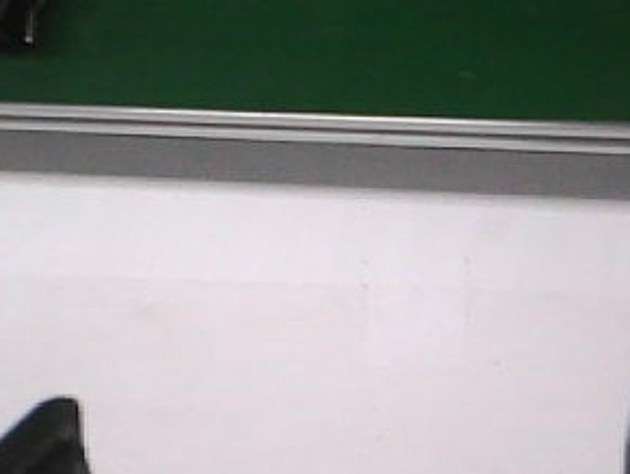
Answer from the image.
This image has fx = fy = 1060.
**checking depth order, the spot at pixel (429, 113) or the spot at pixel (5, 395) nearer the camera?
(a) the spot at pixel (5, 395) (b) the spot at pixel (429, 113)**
b

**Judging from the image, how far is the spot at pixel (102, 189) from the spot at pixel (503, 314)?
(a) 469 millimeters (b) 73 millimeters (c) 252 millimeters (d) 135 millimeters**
d

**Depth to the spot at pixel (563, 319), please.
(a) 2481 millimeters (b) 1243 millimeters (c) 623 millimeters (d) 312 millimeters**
d

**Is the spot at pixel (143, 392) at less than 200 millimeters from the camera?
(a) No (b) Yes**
a

